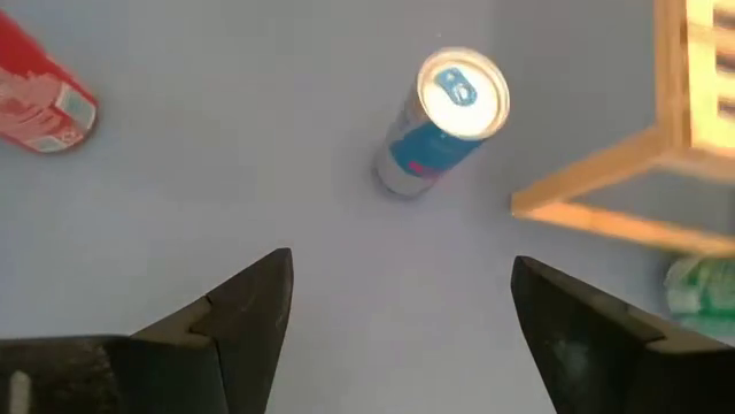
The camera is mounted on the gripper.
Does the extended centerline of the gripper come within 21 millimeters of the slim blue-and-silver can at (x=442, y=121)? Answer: no
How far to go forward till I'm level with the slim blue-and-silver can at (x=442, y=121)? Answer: 4.0 inches
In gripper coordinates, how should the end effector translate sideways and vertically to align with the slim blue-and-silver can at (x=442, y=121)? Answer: right by 1.0 inches, up by 1.2 inches
